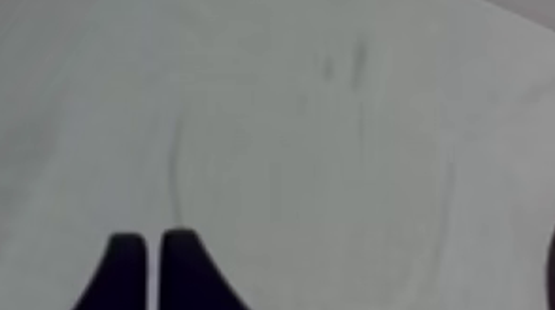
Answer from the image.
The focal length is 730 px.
What is the distance between the camera and the surface at (235,103) (millimetres)?
Maybe 450 millimeters.
What distance is the surface at (537,131) from the camera at (millimetres)?
It's about 553 millimeters away.
distance camera the surface at (336,280)
[millimetres]
Its depth is about 381 millimeters.
How far from the camera would you say the surface at (304,121) is (millimetres)?
462 millimeters.
